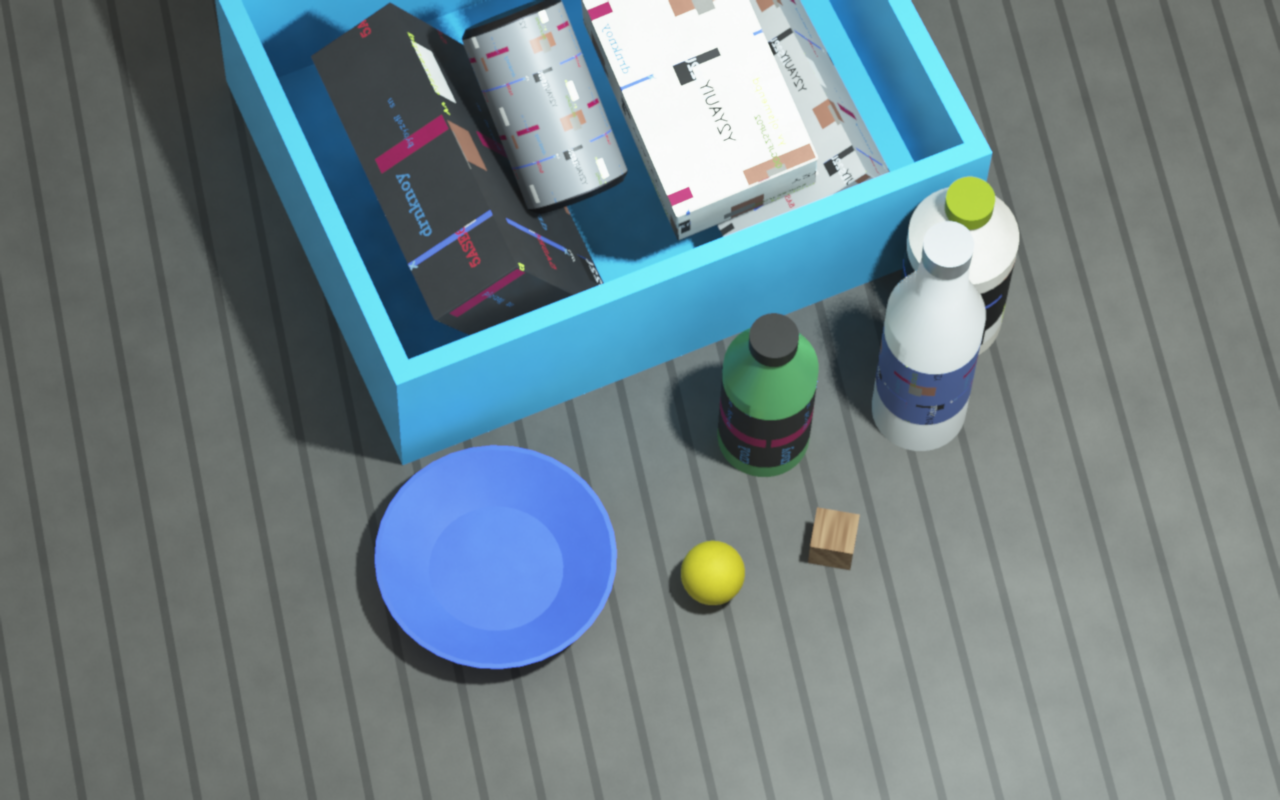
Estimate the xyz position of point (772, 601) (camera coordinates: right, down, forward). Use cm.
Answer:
(8.2, 12.5, 272.2)

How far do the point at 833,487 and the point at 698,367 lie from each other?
11.8 centimetres

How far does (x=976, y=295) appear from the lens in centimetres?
263.7

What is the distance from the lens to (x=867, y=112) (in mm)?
2864

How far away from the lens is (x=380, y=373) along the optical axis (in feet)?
8.842

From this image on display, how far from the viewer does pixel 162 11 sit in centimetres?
288.9

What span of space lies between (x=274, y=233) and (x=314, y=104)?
0.096 metres

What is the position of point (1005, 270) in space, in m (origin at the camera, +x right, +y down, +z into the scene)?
(0.225, -0.080, 2.698)

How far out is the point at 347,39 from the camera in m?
2.719

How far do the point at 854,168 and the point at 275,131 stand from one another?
362mm

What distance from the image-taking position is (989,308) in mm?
2734

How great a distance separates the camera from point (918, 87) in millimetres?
2774

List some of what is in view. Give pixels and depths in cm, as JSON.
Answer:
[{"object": "block", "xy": [833, 538], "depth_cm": 271.1}, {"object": "ball", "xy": [712, 572], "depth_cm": 268.8}]

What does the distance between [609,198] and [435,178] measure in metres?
0.193

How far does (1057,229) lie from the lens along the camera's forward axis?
2.834 meters
